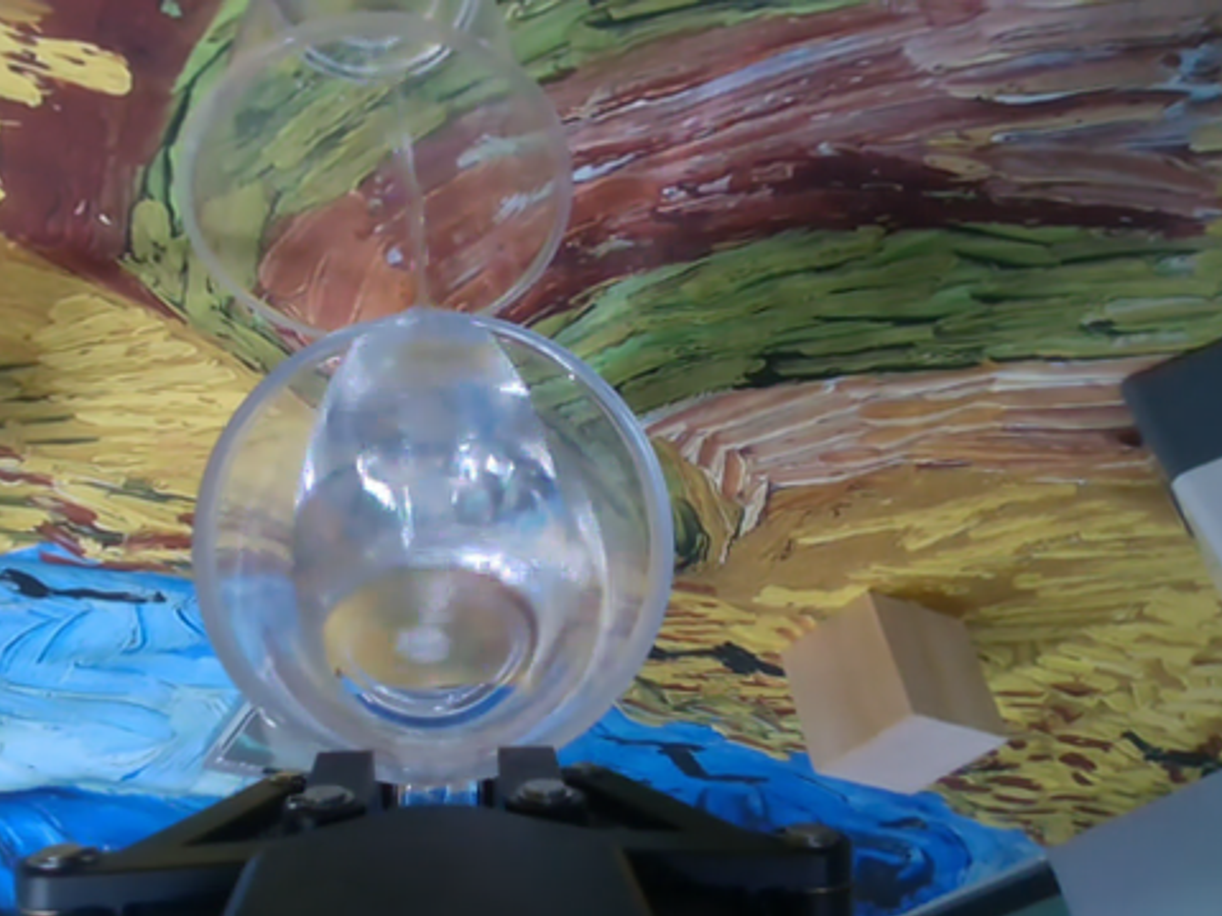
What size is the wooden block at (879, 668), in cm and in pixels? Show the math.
True size ≈ 8.6 cm
Edge pixels: (855, 605), (924, 786)
Size in the image = √((924 − 855)² + (786 − 605)²) = 194 px
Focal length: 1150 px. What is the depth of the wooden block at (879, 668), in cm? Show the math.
Distance = focal length × true size / size in the image = 1150 × 8.6 / 194 = 51.0 cm
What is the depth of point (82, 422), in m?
0.392
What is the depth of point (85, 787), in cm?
59.2
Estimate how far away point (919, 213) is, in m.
0.348
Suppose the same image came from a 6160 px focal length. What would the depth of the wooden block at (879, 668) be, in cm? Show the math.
Distance = focal length × true size / size in the image = 6160 × 8.6 / 194 = 273.1 cm
